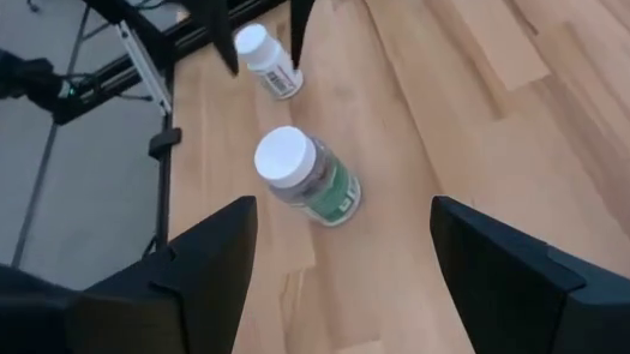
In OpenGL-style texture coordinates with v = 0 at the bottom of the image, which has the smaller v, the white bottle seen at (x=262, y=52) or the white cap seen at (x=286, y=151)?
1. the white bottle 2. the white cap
2.
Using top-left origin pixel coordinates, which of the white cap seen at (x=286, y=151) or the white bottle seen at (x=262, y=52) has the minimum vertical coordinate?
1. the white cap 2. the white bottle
2.
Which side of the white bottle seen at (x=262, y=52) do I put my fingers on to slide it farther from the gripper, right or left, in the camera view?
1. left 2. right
2.
